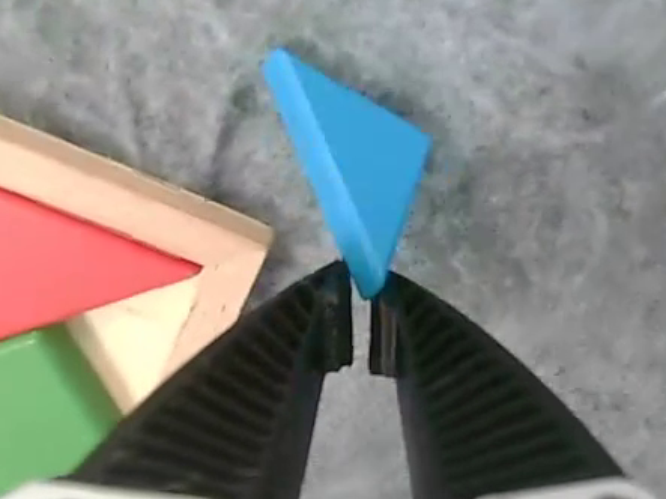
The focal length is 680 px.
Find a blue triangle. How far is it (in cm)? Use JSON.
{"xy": [352, 161], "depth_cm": 12.0}
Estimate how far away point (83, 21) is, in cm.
13.0
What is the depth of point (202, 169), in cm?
14.1
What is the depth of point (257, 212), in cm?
14.5
